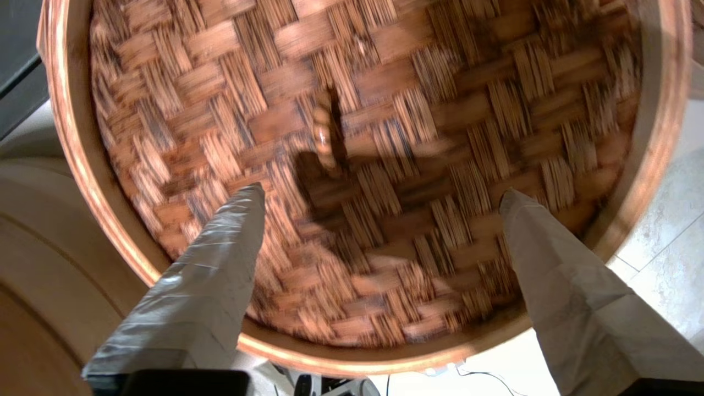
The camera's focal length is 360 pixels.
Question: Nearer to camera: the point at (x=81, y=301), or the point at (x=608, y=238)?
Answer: The point at (x=608, y=238).

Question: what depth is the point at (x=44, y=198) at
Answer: About 9.5 inches.

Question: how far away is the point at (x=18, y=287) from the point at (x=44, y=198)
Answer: About 2.9 inches.

